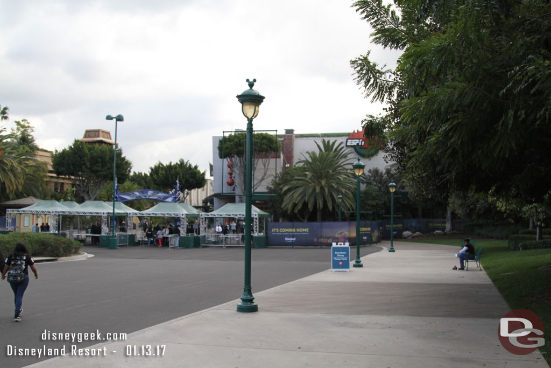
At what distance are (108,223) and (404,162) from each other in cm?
4494

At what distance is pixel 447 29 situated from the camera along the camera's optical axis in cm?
793

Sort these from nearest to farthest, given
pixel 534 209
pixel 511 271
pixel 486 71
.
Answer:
pixel 486 71 → pixel 511 271 → pixel 534 209

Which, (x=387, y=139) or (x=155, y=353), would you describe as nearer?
(x=155, y=353)

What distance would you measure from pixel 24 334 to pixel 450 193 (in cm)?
1234

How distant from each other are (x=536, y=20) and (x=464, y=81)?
181 cm

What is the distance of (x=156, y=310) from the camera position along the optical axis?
35.5ft

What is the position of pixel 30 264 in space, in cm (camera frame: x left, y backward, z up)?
(500, -998, -165)

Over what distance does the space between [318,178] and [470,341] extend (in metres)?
44.6

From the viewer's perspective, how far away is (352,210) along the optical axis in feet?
177

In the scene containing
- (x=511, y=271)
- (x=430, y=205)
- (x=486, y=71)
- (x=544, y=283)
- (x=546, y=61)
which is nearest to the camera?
(x=546, y=61)

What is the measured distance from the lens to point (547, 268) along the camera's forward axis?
50.3 ft

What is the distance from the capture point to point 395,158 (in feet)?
48.5

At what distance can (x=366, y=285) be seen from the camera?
14.7 metres

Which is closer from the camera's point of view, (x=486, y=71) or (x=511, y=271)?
(x=486, y=71)

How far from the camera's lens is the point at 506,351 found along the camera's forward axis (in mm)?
7016

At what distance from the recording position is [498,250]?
95.0 feet

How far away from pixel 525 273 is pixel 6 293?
1516cm

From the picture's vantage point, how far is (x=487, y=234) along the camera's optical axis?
44.8 metres

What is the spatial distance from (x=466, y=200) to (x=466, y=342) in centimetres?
3053

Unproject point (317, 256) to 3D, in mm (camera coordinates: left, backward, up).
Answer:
(-2429, -28094, -4177)

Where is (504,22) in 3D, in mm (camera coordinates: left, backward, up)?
(-3820, -8133, 2678)

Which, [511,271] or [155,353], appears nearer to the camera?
[155,353]
